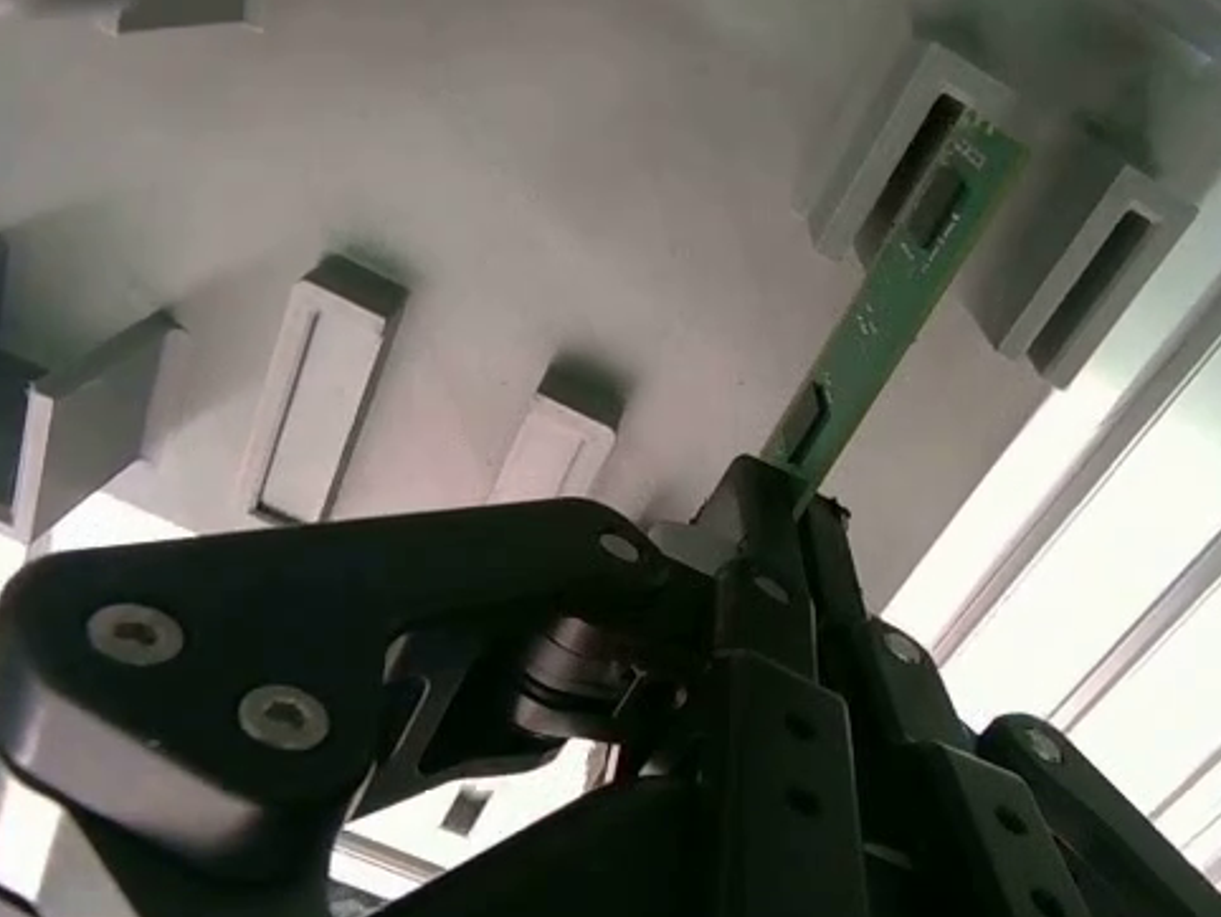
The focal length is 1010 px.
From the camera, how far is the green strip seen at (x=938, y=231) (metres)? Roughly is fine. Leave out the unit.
0.15
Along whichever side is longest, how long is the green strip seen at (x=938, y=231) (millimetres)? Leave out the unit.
58
